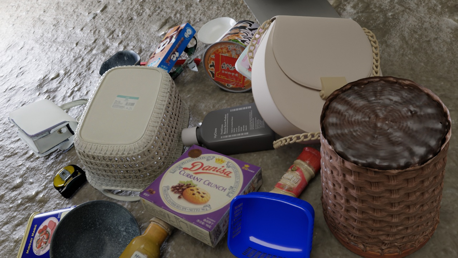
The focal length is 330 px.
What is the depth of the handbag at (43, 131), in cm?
78.2
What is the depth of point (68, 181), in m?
0.652
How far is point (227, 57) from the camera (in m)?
0.643
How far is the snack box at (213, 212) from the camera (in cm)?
53.6
